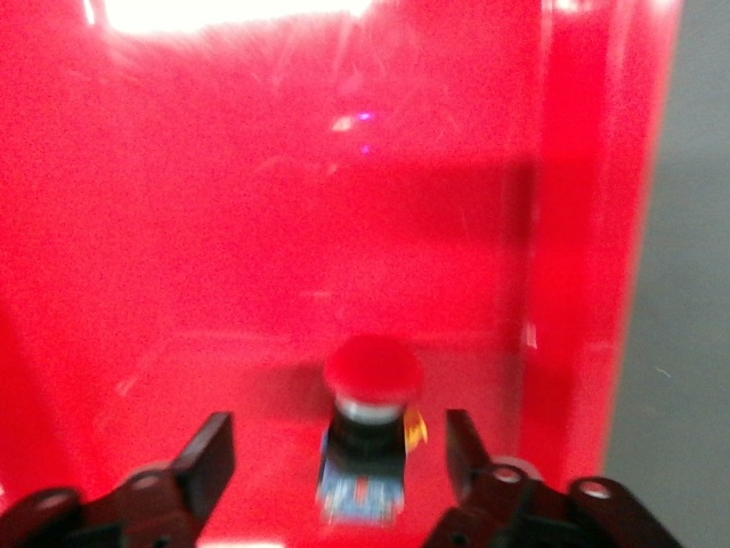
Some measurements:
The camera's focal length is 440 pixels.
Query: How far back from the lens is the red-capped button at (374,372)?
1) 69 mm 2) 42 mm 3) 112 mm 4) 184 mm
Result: 4)
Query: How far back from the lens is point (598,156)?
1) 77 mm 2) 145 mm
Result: 2)
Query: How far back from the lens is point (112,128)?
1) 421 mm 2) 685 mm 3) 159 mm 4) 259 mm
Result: 3)
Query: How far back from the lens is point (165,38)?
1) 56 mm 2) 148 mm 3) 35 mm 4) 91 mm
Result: 2)
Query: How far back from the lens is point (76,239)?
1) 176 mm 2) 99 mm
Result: 1)
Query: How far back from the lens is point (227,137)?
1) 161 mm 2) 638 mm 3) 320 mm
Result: 1)
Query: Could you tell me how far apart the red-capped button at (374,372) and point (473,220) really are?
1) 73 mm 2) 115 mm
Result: 1)
